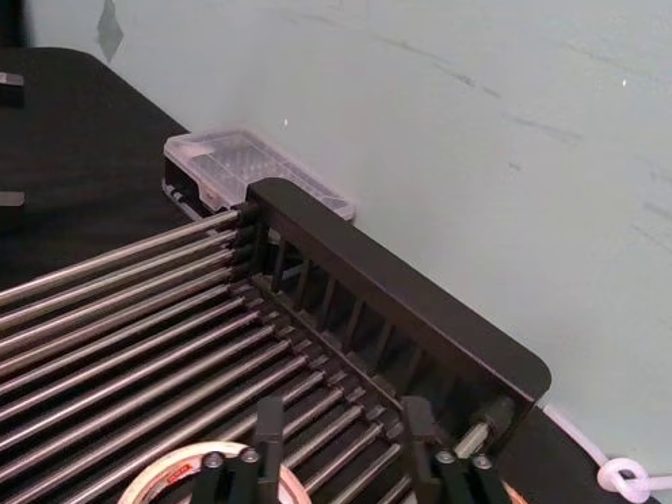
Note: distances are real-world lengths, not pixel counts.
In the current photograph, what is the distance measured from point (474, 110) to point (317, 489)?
0.24 meters

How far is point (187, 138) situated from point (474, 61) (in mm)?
258

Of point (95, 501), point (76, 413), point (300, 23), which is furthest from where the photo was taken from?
point (300, 23)

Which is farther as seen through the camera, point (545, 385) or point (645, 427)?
point (645, 427)

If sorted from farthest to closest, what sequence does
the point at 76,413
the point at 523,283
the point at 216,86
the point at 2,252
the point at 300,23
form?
the point at 216,86 > the point at 300,23 > the point at 2,252 > the point at 523,283 > the point at 76,413

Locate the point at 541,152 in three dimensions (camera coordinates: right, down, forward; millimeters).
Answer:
(120, -59, 315)

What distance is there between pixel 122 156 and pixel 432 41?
325 mm

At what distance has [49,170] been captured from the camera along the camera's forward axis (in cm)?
47.3

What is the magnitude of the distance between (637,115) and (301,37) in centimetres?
26.2

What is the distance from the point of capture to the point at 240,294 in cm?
37.5

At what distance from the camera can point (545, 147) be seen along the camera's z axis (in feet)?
1.02

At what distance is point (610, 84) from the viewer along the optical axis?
0.28 m

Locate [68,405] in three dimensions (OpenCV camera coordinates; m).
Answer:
(-0.143, 0.082, 0.279)

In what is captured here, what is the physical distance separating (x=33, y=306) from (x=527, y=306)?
292mm

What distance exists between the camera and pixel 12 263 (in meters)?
0.37

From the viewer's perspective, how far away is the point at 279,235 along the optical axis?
349mm

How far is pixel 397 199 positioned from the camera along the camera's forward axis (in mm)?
406

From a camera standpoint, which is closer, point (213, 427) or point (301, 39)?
point (213, 427)

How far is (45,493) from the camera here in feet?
0.80

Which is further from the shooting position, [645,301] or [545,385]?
[645,301]

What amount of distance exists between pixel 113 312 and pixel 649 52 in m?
0.32

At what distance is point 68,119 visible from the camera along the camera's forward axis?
556 millimetres

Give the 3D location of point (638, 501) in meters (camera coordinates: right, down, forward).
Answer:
(0.179, 0.148, 0.314)
